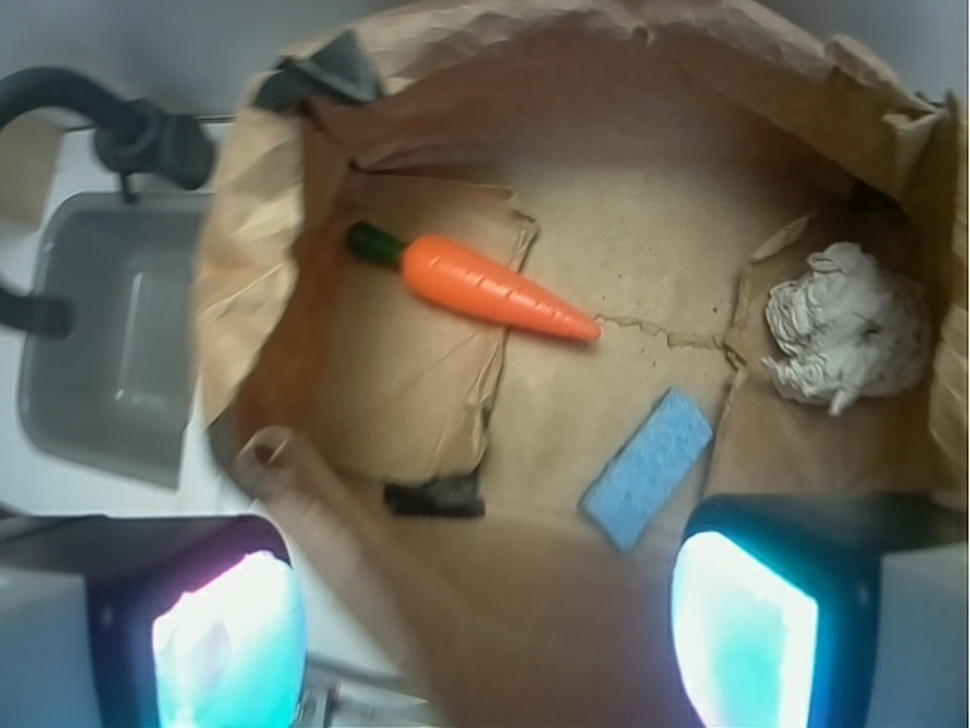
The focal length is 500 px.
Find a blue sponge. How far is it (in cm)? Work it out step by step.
Location: (638, 481)
Endpoints: (602, 528), (696, 407)
Size in pixels = √((696 - 602)² + (528 - 407)²) = 153 px
Actual size ≈ 6.4 cm
Distance = focal length · actual size / size in pixels = 500 · 6.4 / 153 = 20.9 cm
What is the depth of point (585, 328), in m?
0.21
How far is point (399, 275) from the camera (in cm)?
25.1
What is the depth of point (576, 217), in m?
0.24
